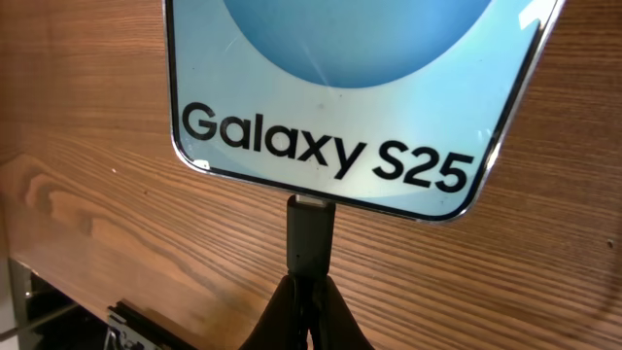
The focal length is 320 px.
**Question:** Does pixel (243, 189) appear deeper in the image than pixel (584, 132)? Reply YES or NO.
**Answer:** YES

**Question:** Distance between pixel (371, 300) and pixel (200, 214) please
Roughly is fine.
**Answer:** ~20 cm

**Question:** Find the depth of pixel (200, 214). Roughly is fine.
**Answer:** ~35 cm

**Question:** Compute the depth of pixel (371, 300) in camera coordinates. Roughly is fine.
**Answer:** ~26 cm

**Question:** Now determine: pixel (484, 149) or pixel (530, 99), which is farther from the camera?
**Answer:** Pixel (530, 99)

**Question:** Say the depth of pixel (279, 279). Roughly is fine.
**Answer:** ~31 cm

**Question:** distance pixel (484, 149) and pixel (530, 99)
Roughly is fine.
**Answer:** ~17 cm

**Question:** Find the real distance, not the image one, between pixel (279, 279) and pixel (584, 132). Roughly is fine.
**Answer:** ~26 cm

